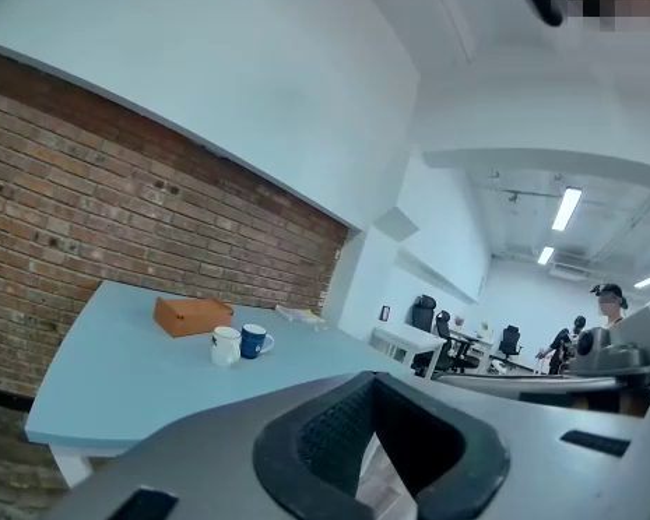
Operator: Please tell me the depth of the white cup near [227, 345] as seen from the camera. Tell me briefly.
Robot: The depth is 50.7 cm.
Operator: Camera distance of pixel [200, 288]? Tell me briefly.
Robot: I'd say 98.6 cm.
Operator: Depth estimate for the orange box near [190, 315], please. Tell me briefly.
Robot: Close to 61.1 cm.
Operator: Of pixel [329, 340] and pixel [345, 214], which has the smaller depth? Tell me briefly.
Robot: Pixel [329, 340] is the nearer one.
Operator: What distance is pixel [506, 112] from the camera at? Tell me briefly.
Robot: I'd say 92.3 cm.
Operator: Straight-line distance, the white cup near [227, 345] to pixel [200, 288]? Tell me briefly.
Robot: They're about 60.1 cm apart.
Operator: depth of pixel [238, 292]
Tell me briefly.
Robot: That's 111.2 cm.
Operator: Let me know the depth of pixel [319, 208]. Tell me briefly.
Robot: 124.2 cm, roughly.
